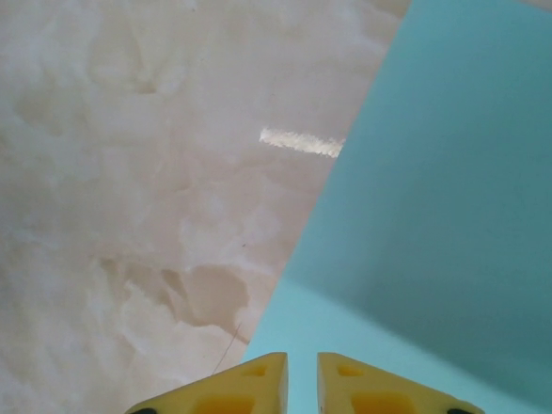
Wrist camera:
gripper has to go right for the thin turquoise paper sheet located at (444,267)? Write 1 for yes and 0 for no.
1
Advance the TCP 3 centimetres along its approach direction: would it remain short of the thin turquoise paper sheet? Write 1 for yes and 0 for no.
0
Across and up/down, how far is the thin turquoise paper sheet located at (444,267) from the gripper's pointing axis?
right: 3.7 centimetres and up: 2.1 centimetres
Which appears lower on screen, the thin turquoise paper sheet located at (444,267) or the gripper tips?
the gripper tips
